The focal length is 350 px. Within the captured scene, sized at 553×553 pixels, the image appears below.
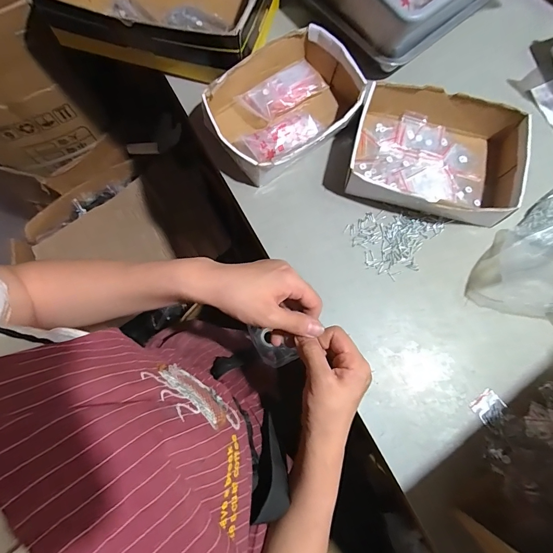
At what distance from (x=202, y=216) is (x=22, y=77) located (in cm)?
50.2

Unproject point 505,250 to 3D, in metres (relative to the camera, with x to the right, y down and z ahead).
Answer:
(0.353, -0.040, 0.545)

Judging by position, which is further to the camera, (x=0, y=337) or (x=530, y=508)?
(x=530, y=508)

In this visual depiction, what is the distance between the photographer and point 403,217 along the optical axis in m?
0.549

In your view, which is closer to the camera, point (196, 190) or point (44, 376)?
point (44, 376)

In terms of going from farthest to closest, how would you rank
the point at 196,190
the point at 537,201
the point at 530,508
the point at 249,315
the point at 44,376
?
the point at 196,190, the point at 537,201, the point at 530,508, the point at 249,315, the point at 44,376

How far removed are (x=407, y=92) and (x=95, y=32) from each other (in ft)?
1.641

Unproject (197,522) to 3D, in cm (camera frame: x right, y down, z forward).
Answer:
(-4.7, 14.4, 20.7)

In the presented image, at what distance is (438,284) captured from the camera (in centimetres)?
52.8

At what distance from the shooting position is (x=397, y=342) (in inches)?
19.99

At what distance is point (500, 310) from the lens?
0.509 m

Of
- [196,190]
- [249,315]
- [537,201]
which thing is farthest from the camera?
[196,190]

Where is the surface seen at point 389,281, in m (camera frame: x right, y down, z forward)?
(0.168, 0.008, 0.529)

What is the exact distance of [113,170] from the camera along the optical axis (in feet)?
3.391

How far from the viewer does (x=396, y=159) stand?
0.563 m

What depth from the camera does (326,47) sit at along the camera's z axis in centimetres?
57.7

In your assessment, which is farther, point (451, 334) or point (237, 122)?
point (237, 122)

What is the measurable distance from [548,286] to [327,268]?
31.1 cm

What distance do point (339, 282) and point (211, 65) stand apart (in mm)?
400

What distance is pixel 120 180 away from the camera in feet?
3.508

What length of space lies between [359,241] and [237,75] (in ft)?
1.068

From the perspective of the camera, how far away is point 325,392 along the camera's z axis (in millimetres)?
335

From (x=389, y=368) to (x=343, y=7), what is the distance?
600 millimetres
